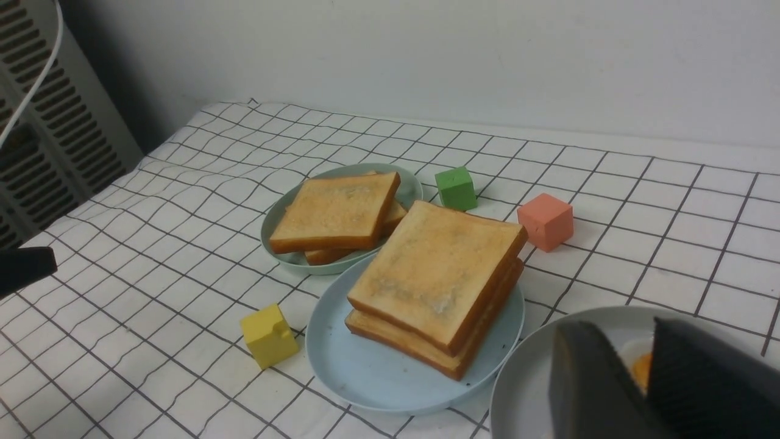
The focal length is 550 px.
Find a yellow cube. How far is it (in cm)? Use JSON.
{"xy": [269, 339], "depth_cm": 46.6}
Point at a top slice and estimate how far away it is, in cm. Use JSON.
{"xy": [429, 281], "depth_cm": 44.3}
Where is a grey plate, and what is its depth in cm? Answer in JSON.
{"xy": [518, 403], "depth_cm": 39.2}
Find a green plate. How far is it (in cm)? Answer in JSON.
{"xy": [410, 189], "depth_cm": 62.7}
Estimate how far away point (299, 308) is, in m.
0.530
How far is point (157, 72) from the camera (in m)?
1.077
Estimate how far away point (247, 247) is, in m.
0.633
